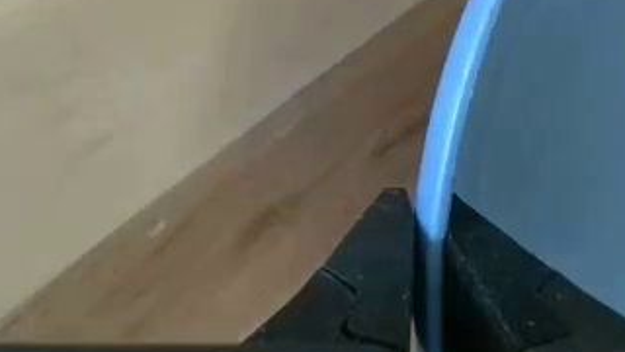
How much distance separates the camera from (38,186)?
0.123m

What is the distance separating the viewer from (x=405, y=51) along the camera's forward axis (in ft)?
0.504

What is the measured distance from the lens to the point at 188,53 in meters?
0.133

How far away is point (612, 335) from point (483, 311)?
1.4 cm

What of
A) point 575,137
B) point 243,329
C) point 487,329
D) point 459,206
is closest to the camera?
point 487,329

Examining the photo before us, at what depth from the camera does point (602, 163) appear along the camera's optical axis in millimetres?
126

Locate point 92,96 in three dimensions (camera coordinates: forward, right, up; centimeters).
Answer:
(12.6, -4.2, 1.6)

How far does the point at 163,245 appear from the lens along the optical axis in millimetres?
133

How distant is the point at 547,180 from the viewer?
0.120 m

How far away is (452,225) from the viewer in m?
0.090

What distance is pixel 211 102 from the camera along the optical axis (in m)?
0.135

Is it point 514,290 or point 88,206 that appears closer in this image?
point 514,290

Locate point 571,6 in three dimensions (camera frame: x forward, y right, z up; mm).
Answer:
(110, 48, 31)

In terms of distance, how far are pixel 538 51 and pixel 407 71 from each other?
0.048 m

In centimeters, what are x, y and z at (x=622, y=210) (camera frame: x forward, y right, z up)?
(13.1, 6.6, -0.7)

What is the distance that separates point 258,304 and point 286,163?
0.031 metres

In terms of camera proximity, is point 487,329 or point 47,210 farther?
point 47,210

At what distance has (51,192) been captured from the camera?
0.124 m

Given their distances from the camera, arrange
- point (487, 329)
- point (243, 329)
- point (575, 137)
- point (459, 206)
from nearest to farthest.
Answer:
point (487, 329), point (459, 206), point (575, 137), point (243, 329)

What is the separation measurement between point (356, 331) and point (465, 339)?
0.023 meters

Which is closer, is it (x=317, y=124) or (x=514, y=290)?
(x=514, y=290)
